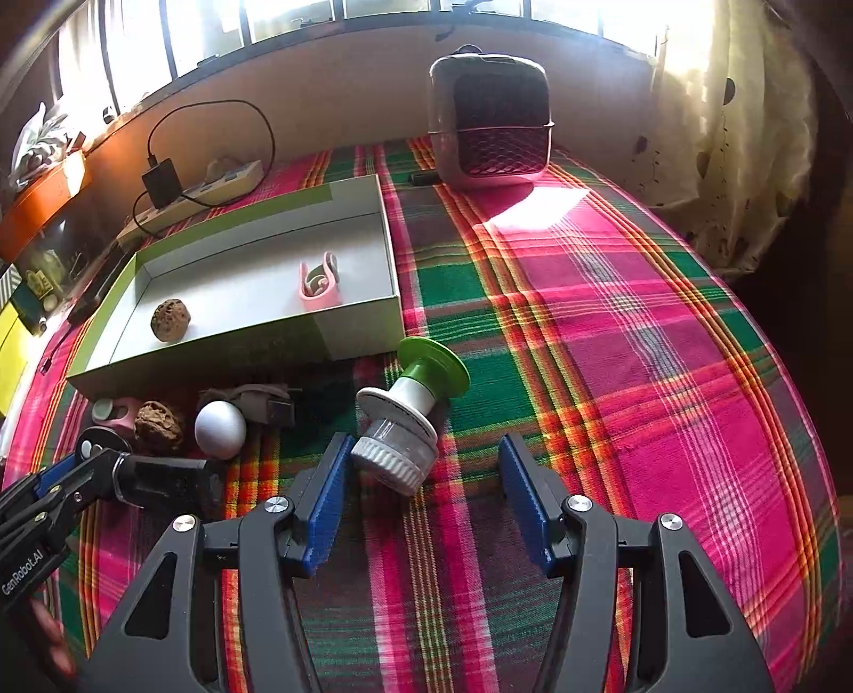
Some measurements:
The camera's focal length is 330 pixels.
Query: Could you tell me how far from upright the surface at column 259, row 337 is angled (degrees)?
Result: 1 deg
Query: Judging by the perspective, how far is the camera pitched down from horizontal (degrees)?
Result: 50 deg
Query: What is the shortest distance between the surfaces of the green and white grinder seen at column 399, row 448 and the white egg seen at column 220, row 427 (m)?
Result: 0.06 m
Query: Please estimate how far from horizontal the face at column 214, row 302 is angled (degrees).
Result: 2 deg
